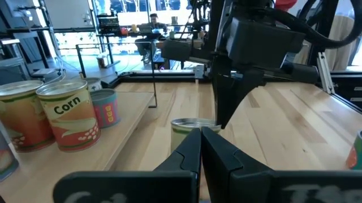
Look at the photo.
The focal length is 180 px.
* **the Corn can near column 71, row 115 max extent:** 113 mm.
